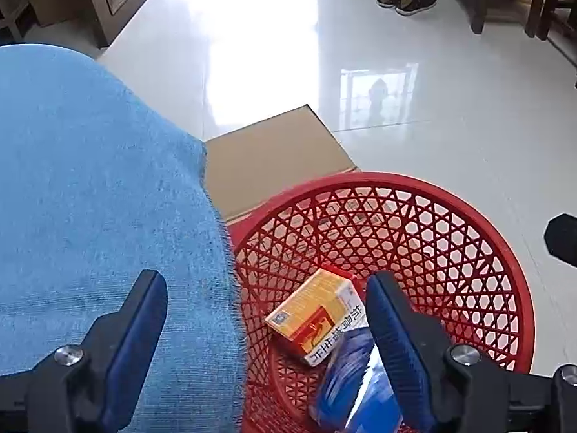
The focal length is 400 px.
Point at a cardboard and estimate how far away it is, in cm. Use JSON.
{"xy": [270, 153], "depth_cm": 49.5}
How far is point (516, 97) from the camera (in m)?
1.147
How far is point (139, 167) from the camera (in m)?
0.291
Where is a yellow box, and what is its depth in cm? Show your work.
Position in the image: (316, 314)
Opposite edges: (284, 345), (354, 286)
Span in pixels = √((354 - 284)² + (345 - 286)²) = 92 px
True span ≈ 7.6 cm
Depth = focal length · true span / span in pixels = 400 · 7.6 / 92 = 33.0 cm
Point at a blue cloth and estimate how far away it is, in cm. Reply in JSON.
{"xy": [5, 172], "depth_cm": 30.1}
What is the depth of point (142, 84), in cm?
137.5
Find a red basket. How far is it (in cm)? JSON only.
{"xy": [477, 242], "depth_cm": 27.1}
